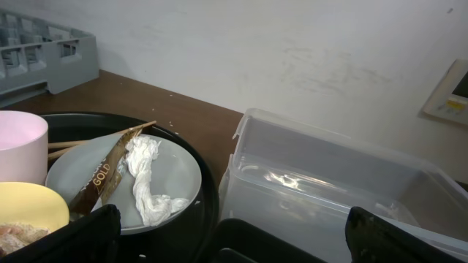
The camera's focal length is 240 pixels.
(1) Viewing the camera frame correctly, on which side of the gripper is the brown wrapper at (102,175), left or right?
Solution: left
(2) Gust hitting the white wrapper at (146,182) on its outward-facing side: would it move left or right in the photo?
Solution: right
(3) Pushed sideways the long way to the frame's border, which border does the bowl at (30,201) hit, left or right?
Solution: right
